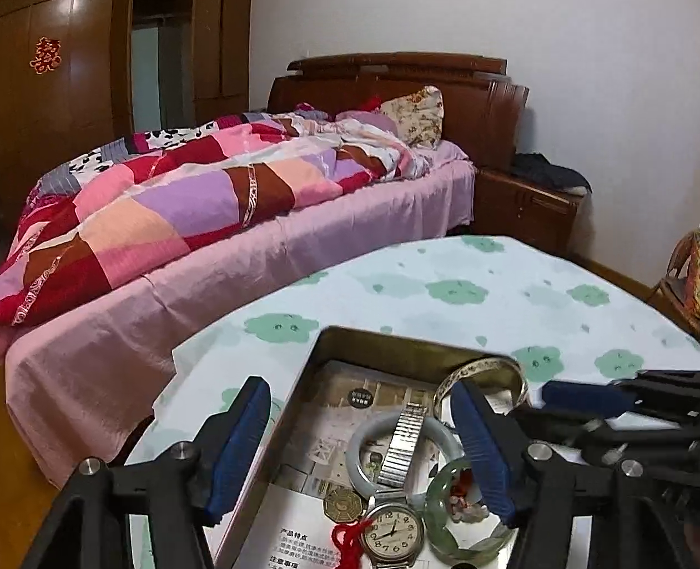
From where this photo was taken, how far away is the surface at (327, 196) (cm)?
~104.5 cm
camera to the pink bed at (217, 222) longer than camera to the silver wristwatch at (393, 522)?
yes
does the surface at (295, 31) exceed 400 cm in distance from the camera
no
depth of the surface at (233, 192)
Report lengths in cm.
~82.9 cm
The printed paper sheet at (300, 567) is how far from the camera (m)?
~0.132 m
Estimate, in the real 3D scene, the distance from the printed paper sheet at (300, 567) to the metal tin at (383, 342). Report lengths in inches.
~6.4 in
